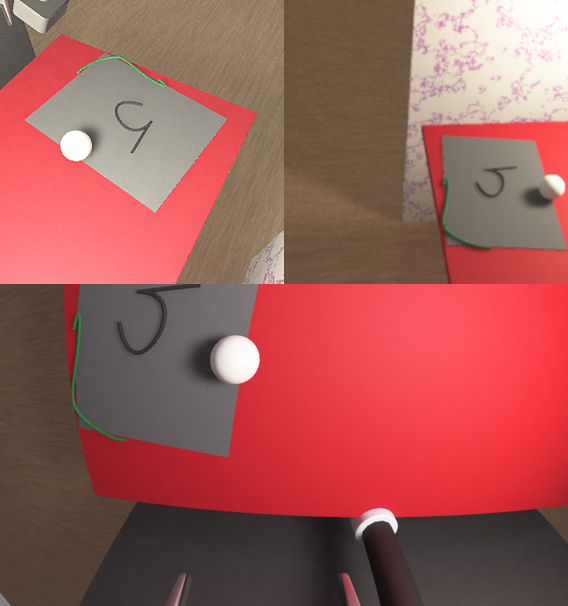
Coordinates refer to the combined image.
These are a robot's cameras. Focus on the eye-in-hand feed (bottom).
What's the distance to the ball @ (234, 359) from the camera position?
33.8 cm.

how about pixel (270, 499), is it farther than 40 cm from the camera
Yes.

Find the depth of pixel (482, 381).
41.9 cm.

camera to pixel (153, 582) distance pls
52.2 cm.

Camera distance of pixel (320, 573)?
60.0 cm.

Is the gap between the camera and pixel (384, 294) smaller than 20 cm?
No.

Under 100 cm from the camera, pixel (227, 550)?
Yes.

Quick one: depth of pixel (350, 564)?
62.9 cm.

